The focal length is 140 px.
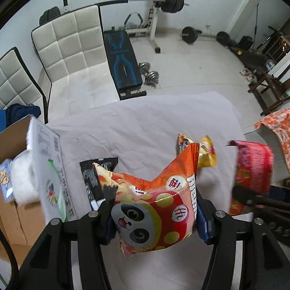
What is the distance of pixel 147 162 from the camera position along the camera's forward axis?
274mm

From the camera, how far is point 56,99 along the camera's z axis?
2.142 feet

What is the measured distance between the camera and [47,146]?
0.641 ft

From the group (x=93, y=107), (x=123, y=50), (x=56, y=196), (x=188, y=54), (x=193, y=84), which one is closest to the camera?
(x=56, y=196)

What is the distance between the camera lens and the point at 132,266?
0.208 m

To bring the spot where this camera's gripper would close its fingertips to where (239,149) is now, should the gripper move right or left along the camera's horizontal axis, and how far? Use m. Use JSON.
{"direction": "right", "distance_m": 0.104}

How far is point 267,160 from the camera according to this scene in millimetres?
119

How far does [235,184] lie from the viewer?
139mm

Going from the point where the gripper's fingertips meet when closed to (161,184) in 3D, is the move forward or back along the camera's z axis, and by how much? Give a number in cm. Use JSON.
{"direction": "back", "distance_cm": 4.3}

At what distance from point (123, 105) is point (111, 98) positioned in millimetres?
407

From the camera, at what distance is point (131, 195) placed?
7.4 centimetres

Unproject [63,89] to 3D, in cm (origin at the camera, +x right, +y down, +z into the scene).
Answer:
(-49.8, -33.6, 67.7)

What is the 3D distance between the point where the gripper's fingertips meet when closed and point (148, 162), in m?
0.146

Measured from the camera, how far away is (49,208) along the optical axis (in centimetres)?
14.2

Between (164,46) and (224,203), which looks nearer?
(224,203)

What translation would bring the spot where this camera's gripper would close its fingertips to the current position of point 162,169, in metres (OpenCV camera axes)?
(0.024, 0.008, 0.145)

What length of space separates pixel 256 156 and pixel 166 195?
0.433 ft

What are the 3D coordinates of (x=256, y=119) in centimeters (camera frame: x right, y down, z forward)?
(136.2, -33.3, 125.9)

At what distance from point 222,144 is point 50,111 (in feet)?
2.678

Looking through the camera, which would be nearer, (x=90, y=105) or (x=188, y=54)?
(x=90, y=105)

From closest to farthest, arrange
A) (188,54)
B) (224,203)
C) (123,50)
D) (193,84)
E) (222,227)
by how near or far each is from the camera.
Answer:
(222,227), (224,203), (123,50), (193,84), (188,54)

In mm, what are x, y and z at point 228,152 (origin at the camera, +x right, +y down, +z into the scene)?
(207, 17, 296)

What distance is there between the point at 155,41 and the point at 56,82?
1420 mm

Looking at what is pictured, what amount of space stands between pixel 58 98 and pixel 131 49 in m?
0.931

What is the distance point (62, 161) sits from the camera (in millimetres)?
245

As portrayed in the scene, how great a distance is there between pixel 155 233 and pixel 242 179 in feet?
0.423
